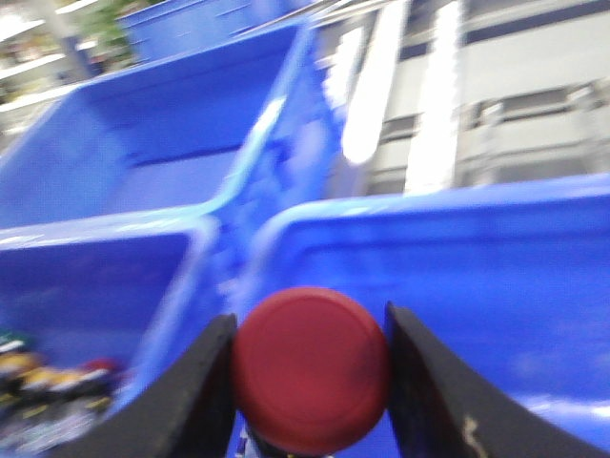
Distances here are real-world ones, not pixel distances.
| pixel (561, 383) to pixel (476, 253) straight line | 0.126 meters |
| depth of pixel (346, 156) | 0.614 meters |
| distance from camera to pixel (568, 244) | 0.284 meters |
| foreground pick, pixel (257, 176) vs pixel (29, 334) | pixel (257, 176) |
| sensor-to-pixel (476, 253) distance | 0.309 meters |
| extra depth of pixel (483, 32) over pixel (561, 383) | 0.497 meters |
